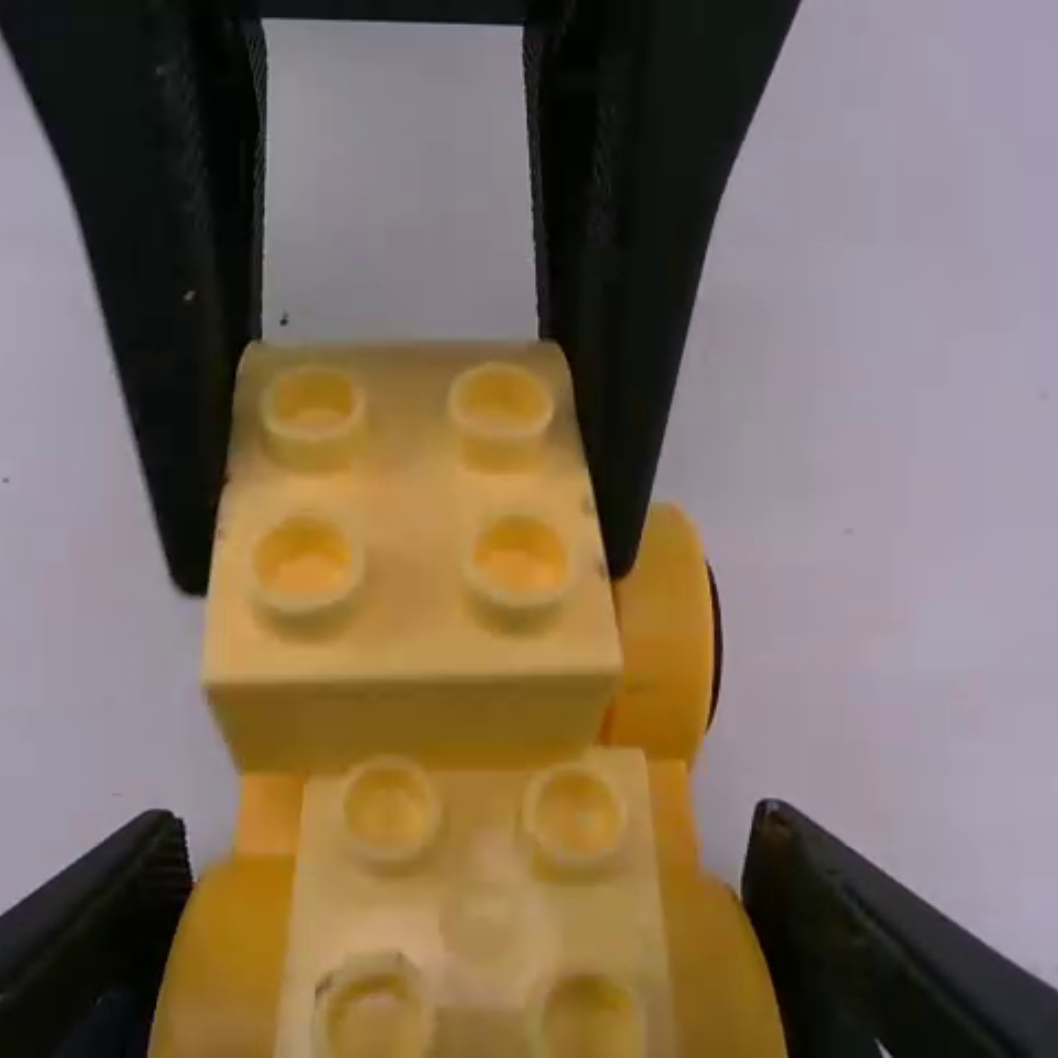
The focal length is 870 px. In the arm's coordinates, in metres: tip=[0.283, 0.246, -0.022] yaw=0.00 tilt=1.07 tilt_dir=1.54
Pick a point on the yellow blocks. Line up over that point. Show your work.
Yellow blocks: pixel (415, 664)
Where the gripper would land: (465, 856)
Error right in the picture: about -0.006 m
Error up in the picture: about 0.003 m
Picture right, in the arm's axes = (cos(yaw), sin(yaw)) = (cos(0.00), sin(0.00)) = (1.000, 0.000)
Picture up, in the arm's axes = (-sin(yaw), cos(yaw)) = (0.000, 1.000)
Move = error right * picture right + error up * picture up = -0.006 * (1.000, 0.000) + 0.003 * (0.000, 1.000) = (-0.006, 0.003) m
Goal = tip + move = (0.283, 0.246) + (-0.006, 0.003) = (0.277, 0.249) m
Distance to move = sqrt((-0.006)^2 + 0.003^2) = 0.007 m
Lined up before the move (within 0.02 m)? 0.007 < 0.02, so yes
